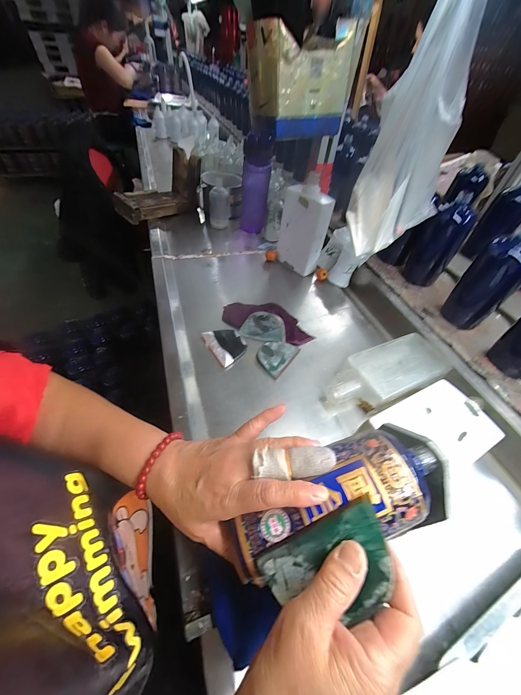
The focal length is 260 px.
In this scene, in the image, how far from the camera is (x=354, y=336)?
0.532 metres

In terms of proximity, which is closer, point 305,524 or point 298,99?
point 305,524

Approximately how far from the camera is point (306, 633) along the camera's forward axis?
0.501 feet

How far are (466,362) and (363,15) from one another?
613mm

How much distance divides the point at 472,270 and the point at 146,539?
668 mm

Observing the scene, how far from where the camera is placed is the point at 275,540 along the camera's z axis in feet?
0.669

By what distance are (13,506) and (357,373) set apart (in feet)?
1.310

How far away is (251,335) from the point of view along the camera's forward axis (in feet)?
1.630

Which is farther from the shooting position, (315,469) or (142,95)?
(142,95)

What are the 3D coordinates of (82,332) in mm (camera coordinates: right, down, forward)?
(-709, -58, 1047)

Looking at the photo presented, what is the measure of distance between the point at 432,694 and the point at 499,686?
70 millimetres

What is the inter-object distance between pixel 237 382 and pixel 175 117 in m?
1.449

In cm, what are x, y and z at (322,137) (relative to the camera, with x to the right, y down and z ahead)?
(12.4, -41.9, 52.4)

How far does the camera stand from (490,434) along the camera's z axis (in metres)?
0.367

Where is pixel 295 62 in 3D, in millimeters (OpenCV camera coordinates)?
(57, -462, 427)

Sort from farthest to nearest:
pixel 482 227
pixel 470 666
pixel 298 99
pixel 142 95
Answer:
pixel 142 95 → pixel 482 227 → pixel 298 99 → pixel 470 666

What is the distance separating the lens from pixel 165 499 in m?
0.227

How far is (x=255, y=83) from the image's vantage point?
1.571 feet

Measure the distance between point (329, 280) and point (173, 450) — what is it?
542 mm

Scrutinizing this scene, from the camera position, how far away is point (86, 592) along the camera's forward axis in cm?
17.8

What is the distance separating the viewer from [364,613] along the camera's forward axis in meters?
0.170

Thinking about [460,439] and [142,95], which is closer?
[460,439]

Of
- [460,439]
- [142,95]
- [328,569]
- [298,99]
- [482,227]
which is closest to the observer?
[328,569]
